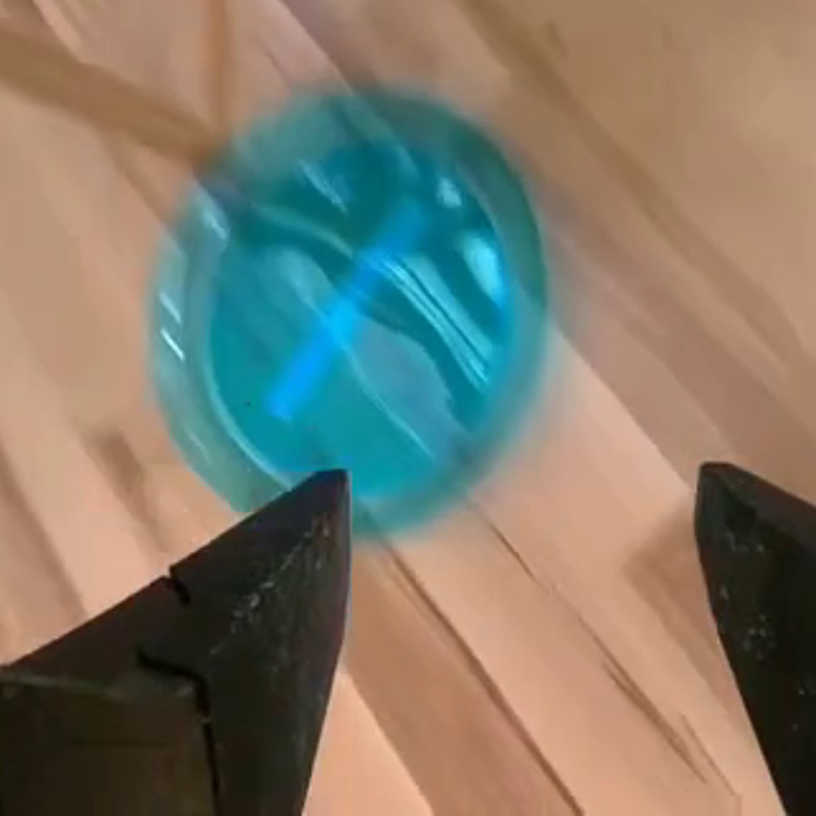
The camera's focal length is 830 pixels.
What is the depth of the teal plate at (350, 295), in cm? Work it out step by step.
Real span ≈ 13.8 cm
Edges: (349, 95), (349, 470)
Apparent span = 470 − 95 = 375 px
Depth = focal length × real span ÷ apparent span = 830 × 13.8 ÷ 375 = 30.5 cm
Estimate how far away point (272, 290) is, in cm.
31.1
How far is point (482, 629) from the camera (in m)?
0.267
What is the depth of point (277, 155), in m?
0.317
